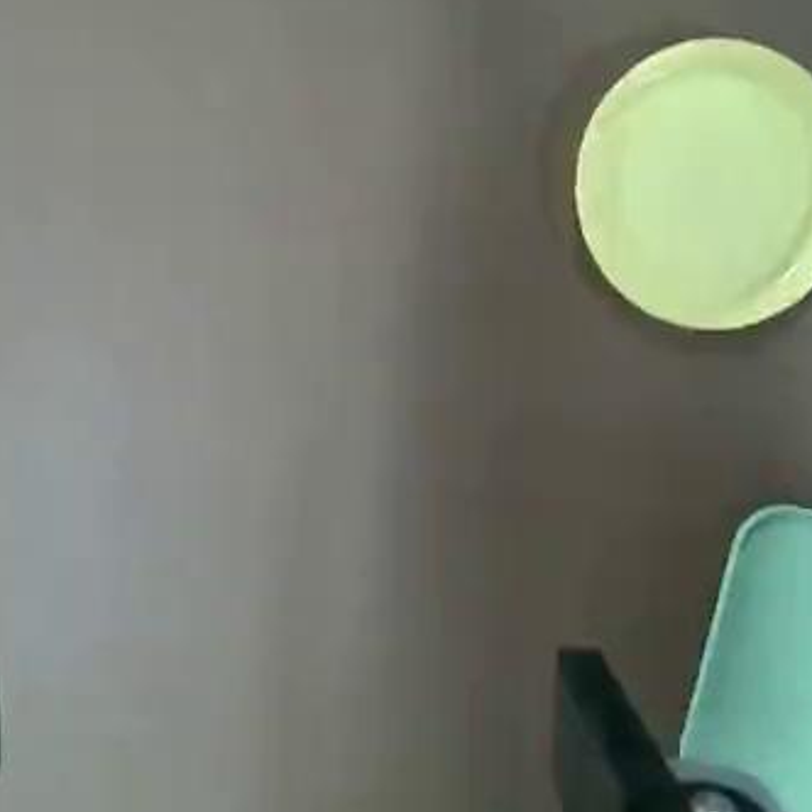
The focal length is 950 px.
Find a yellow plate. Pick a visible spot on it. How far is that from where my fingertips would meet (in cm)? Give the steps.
Where the fingertips would meet: pixel (281, 663), depth ≈ 15.6 cm
Yellow plate: pixel (715, 157), depth ≈ 62.2 cm
Ahead = object depth - fingertip depth = 62.2 - 15.6 = 46.6 cm
Right of the fingertips ≈ 26.0 cm
Down from the fingertips ≈ -18.1 cm
Distance = √(ahead² + right² + down²) = √(46.6² + 26.0² + (-18.1)²) = 56.3 cm
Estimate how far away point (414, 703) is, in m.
0.639
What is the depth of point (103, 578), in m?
0.625
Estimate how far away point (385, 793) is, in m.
0.642
